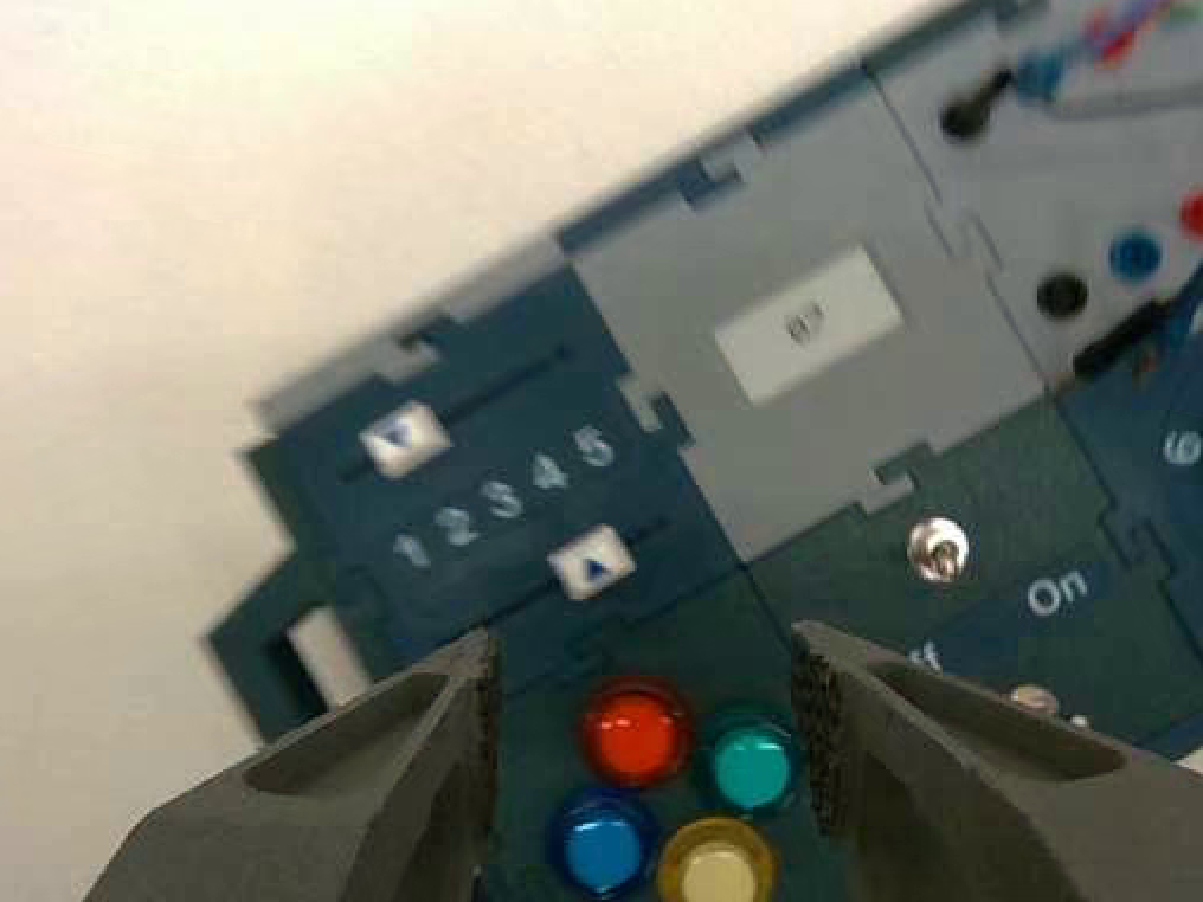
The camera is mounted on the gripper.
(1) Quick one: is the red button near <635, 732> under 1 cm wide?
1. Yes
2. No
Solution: 2. No
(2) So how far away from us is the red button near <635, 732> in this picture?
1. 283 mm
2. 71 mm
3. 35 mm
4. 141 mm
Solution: 1. 283 mm
